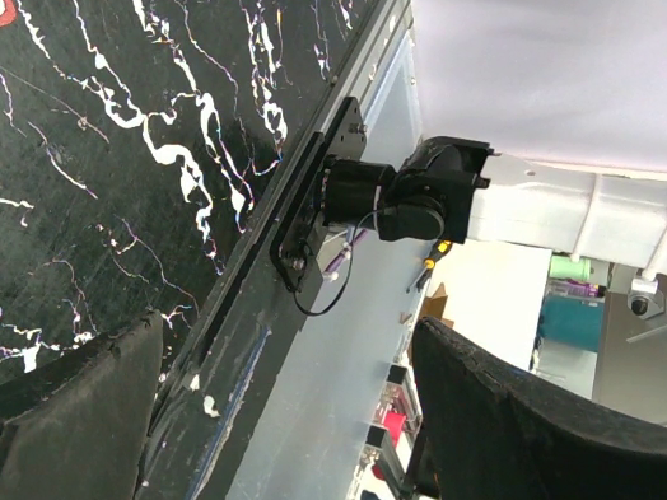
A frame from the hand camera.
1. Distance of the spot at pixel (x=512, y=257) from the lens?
104.8 in
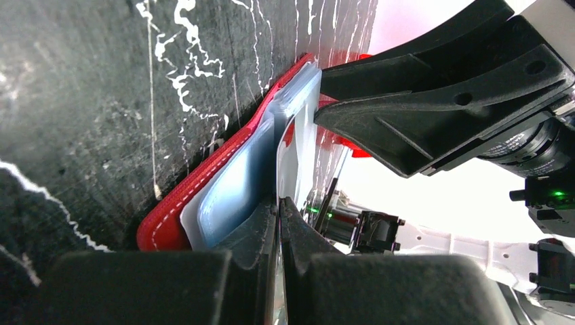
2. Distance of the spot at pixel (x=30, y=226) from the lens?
2.1 in
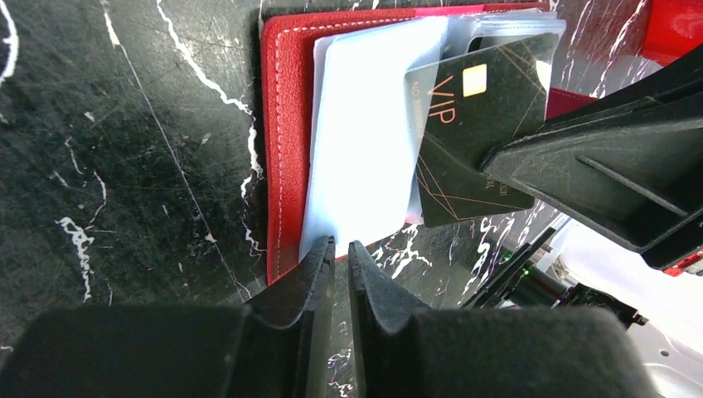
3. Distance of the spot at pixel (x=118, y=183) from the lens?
3.4 in
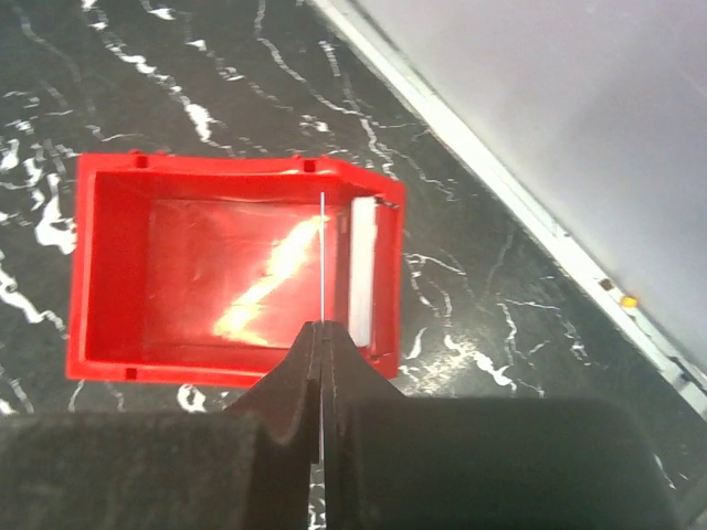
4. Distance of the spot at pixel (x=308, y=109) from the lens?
13.0 in
